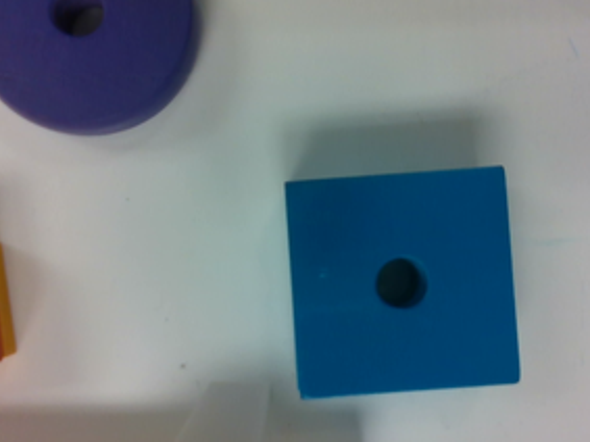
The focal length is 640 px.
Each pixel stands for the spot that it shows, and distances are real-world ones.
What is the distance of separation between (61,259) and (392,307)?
0.386 feet

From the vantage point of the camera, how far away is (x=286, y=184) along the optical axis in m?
0.201

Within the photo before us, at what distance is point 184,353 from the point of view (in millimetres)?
228

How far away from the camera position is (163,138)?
23.0 cm

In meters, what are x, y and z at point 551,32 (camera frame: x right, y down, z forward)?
(0.093, -0.068, 0.233)

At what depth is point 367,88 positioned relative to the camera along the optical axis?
231 mm

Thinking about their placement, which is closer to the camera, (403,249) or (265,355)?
(403,249)

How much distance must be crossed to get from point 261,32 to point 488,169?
0.310ft

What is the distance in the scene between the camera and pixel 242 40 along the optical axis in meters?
0.232

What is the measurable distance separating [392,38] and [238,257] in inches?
3.80

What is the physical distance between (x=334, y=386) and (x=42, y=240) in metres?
0.115

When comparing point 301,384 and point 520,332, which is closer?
point 301,384

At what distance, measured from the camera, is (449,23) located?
232 mm

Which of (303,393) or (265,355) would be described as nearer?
(303,393)

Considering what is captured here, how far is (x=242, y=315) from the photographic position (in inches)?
9.00

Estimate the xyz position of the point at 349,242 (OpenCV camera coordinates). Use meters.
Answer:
(0.017, 0.007, 0.200)

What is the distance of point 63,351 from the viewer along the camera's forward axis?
0.747 feet

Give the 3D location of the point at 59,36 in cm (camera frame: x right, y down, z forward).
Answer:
(-7.7, -6.1, 21.4)

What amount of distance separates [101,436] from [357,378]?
9.6cm

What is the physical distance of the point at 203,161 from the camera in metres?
0.230

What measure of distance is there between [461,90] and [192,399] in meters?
0.147
